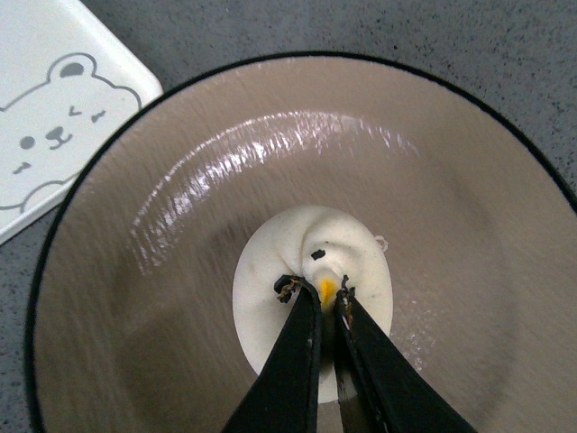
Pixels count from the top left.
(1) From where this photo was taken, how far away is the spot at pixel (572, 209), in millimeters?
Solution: The spot at pixel (572, 209) sits about 135 mm away.
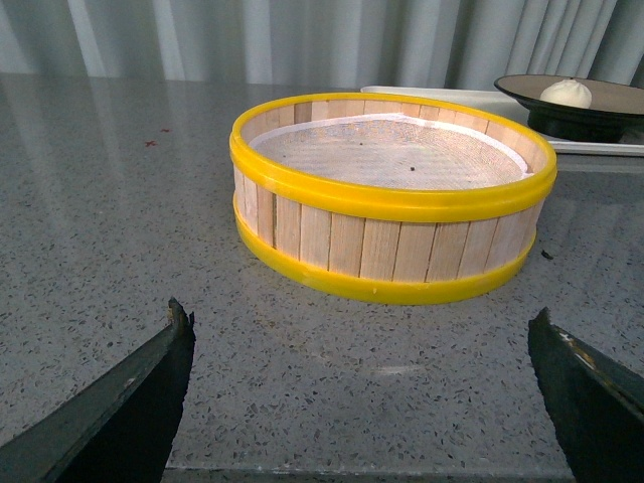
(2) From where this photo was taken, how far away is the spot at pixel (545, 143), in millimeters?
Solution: The spot at pixel (545, 143) sits about 268 mm away.
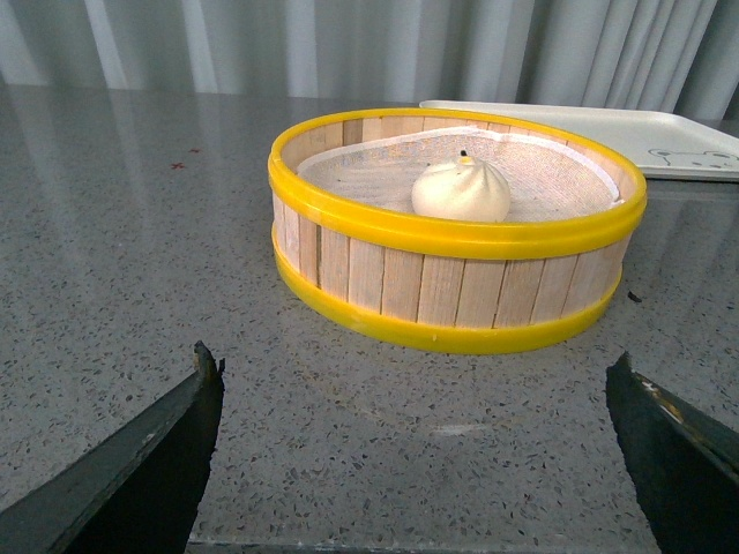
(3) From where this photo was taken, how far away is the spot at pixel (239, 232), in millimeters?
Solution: The spot at pixel (239, 232) sits about 320 mm away.
